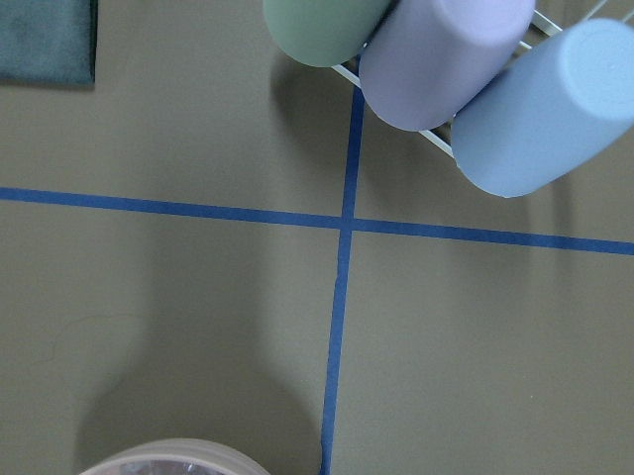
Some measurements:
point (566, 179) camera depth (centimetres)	37
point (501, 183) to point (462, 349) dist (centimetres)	15
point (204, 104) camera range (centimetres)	37
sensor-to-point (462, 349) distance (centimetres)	37
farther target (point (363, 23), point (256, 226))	point (256, 226)
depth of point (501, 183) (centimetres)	29
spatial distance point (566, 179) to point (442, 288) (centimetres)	13
